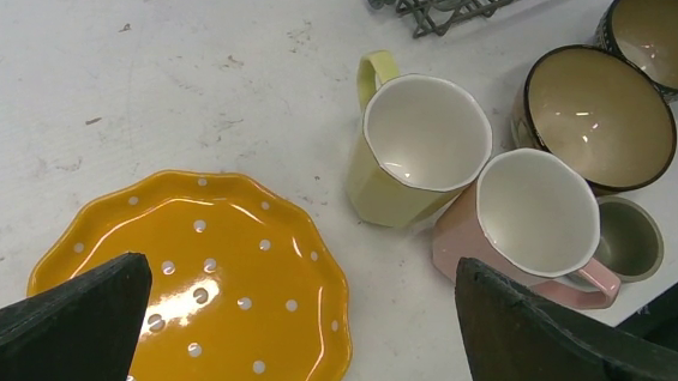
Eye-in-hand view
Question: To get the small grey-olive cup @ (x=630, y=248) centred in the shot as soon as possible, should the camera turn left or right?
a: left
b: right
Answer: b: right

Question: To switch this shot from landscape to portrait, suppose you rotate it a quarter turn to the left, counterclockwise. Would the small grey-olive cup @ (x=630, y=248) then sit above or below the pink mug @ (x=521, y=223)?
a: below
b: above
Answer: b: above

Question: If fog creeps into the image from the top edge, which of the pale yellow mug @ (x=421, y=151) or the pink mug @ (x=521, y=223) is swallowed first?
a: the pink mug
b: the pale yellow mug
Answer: b: the pale yellow mug

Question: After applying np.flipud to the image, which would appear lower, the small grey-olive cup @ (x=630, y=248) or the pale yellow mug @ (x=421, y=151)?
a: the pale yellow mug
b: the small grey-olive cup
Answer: a: the pale yellow mug

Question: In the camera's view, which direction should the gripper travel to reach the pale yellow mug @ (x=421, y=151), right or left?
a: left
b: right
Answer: b: right

